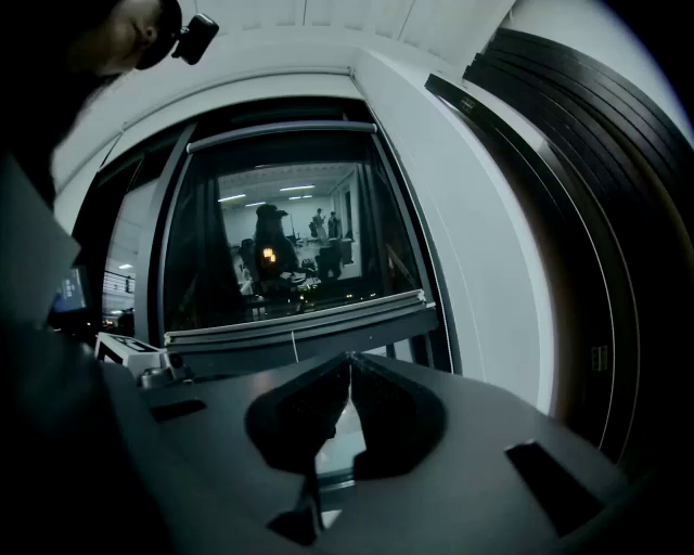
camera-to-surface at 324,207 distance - 0.520 metres
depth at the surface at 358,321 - 0.428 metres
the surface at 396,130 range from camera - 0.526 metres
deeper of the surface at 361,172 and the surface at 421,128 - the surface at 361,172
